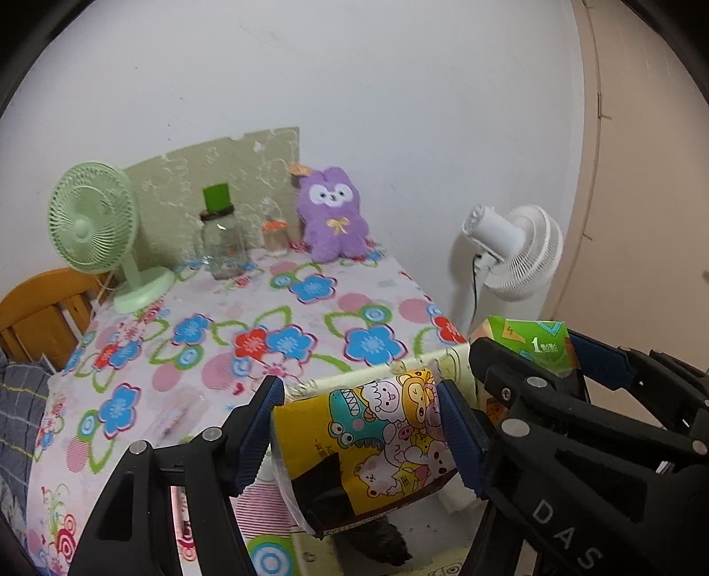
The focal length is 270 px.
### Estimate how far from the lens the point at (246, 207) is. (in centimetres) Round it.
57 centimetres

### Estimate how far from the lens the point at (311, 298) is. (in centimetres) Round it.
44 centimetres

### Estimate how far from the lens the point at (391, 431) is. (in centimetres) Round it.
9 centimetres

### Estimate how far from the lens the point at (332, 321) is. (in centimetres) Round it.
39 centimetres

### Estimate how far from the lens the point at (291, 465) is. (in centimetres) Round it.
8 centimetres

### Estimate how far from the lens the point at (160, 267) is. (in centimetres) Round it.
52 centimetres

